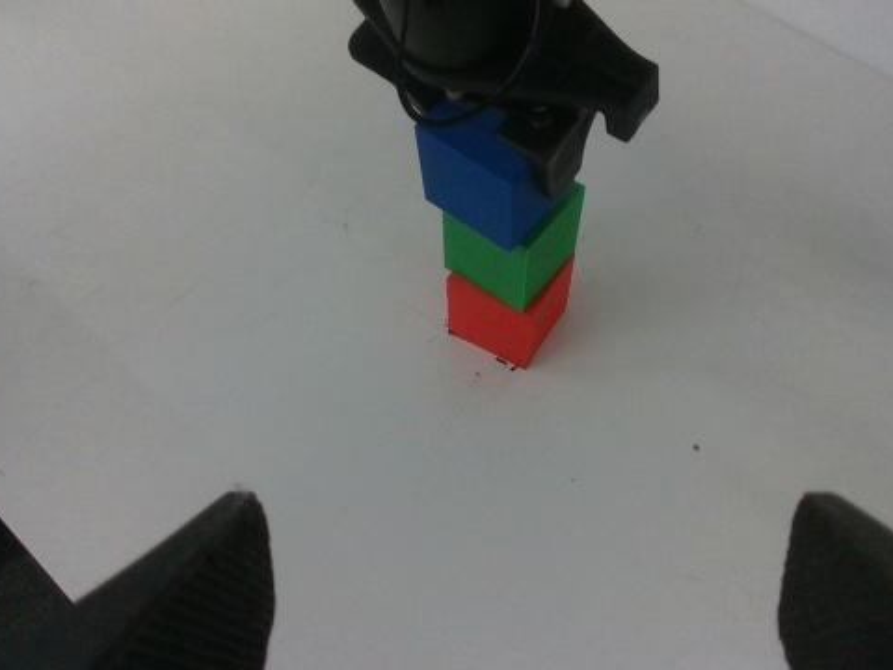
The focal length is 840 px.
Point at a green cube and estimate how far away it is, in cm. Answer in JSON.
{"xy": [512, 272], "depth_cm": 40.1}
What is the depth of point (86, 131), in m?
0.56
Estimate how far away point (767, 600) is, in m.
0.40
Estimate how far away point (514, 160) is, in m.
0.33
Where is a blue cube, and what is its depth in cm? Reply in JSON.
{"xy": [479, 187], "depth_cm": 34.3}
